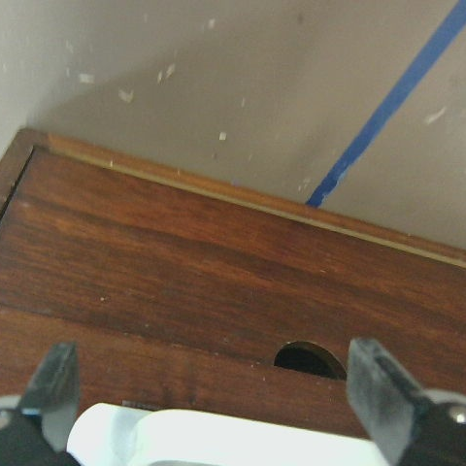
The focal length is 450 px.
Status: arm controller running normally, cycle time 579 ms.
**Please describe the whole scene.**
A brown wooden surface with a dark rounded cutout meets a pale, scuffed wall that has a strip of blue on it. Two dark gripper fingers reach in from the lower corners, with a shiny white object between them at the bottom edge.

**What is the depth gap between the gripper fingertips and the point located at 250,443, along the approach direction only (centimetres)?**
Approximately 0.6 cm

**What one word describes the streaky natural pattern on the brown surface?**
Woodgrain

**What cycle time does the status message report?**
The reported cycle time is 579 ms.

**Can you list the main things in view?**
There is a brown wooden surface, a scuffed wall, a blue strip, a white object and two dark gripper fingers.

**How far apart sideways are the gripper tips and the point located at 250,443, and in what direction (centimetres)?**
Right: 1.5 cm

